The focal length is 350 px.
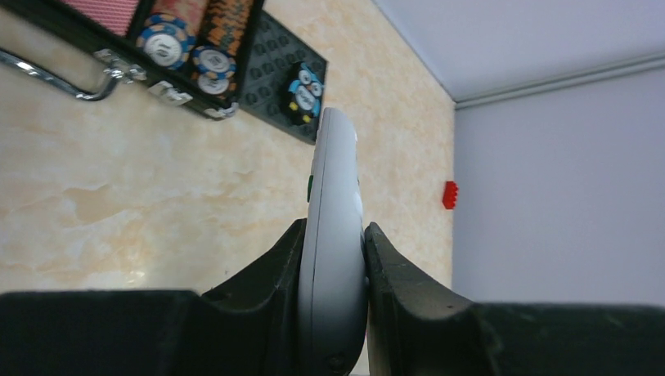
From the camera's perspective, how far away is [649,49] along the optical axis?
746mm

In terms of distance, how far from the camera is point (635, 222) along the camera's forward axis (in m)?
0.718

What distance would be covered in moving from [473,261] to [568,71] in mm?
520

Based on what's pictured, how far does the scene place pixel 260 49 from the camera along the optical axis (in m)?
0.410

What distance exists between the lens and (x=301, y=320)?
0.090m

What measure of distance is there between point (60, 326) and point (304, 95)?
42.0cm

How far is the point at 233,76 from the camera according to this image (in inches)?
13.93

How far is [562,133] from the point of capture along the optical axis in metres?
0.842

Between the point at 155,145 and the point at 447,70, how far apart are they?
0.766m

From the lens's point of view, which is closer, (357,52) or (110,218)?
(110,218)

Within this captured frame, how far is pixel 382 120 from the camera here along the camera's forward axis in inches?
25.30

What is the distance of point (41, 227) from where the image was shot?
0.247 m

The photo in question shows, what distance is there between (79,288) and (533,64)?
3.125ft

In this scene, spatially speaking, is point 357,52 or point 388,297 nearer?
point 388,297

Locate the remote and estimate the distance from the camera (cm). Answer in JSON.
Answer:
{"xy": [332, 259], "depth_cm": 10.0}

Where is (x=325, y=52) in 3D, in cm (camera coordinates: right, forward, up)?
(-1.0, 52.5, 20.2)

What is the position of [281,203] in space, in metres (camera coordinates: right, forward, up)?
(-0.062, 0.431, -0.019)
